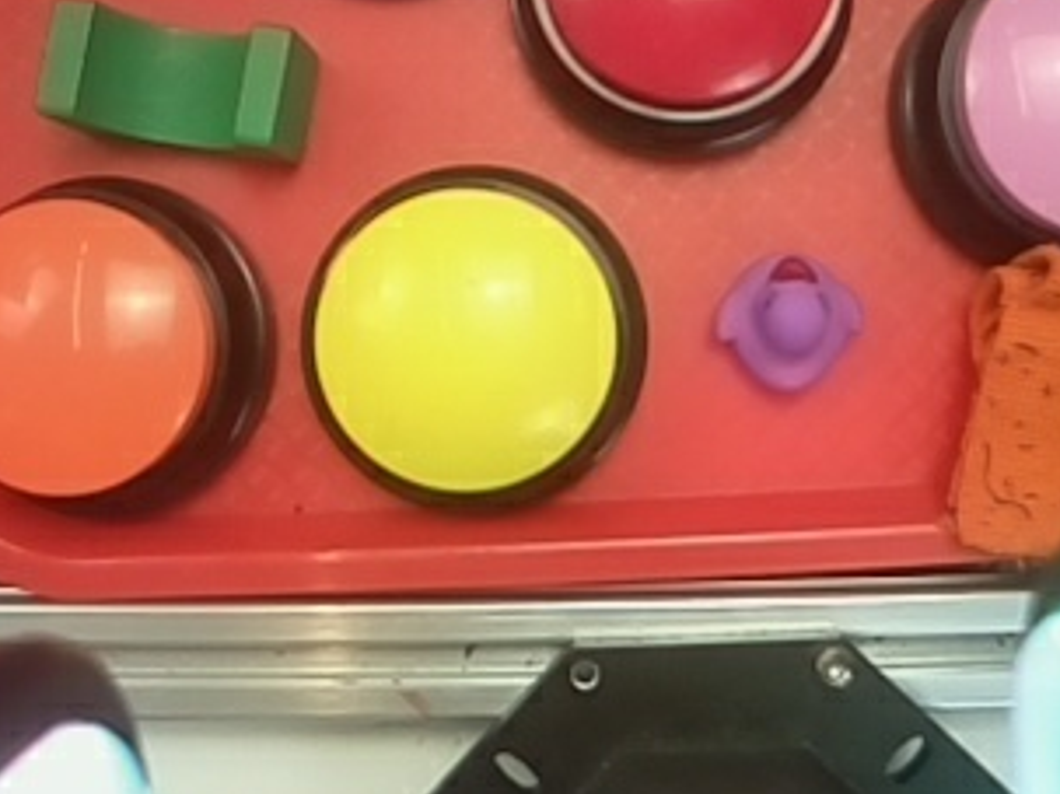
[request] From the viewpoint of someone looking back toward the camera, is the green arch block at 176,78 left of the yellow button at 470,327?
A: no
B: yes
[reply] A: no
[request] Rejecting the object shown higher in the frame, which of the yellow button at 470,327 or the green arch block at 176,78 would be chosen?
A: the yellow button
B: the green arch block
[reply] A: the yellow button
[request] If the green arch block at 176,78 and the yellow button at 470,327 are sorted by x with reverse=True, which ends up last, the green arch block at 176,78 or the yellow button at 470,327?
A: the yellow button
B: the green arch block
[reply] B: the green arch block
[request] A curtain is lowered over the photo from its top edge. Which of the yellow button at 470,327 or the green arch block at 176,78 gets covered first?
A: the yellow button
B: the green arch block
[reply] B: the green arch block
